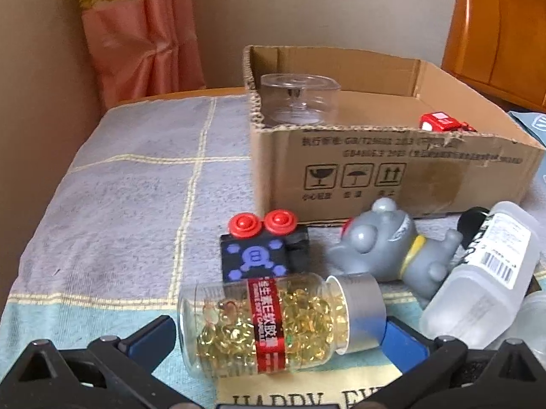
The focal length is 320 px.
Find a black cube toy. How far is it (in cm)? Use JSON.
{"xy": [270, 247], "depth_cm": 17.4}
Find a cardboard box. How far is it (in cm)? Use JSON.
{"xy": [324, 173], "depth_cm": 18.8}
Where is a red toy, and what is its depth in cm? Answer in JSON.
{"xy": [441, 122], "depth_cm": 26.1}
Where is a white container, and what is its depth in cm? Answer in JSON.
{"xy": [479, 300], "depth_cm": 12.3}
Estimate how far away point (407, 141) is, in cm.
17.6
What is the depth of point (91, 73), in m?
0.540
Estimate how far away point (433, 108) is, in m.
0.362
